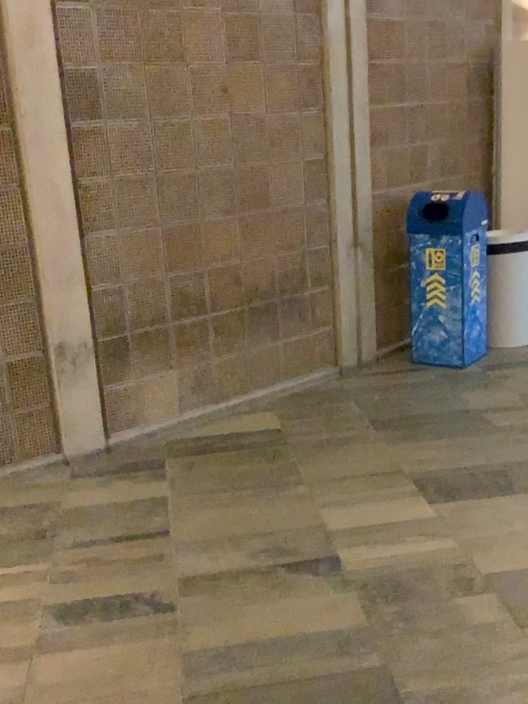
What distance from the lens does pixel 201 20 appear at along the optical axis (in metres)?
4.90

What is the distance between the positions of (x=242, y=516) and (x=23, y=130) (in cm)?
195

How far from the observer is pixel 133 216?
4776 millimetres

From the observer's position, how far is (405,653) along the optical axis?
9.41ft

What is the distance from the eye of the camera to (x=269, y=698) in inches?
106

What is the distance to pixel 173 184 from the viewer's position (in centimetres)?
490

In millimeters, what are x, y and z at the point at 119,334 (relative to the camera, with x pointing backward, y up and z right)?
(-4810, 83, -711)

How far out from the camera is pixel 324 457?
4.48 metres

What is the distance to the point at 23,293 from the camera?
447cm

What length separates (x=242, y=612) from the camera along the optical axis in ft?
10.5

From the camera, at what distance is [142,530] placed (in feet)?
12.7

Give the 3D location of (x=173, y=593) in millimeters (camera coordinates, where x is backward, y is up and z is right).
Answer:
(-3343, -839, -312)

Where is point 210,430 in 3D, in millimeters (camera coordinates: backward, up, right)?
(-4906, -398, -271)
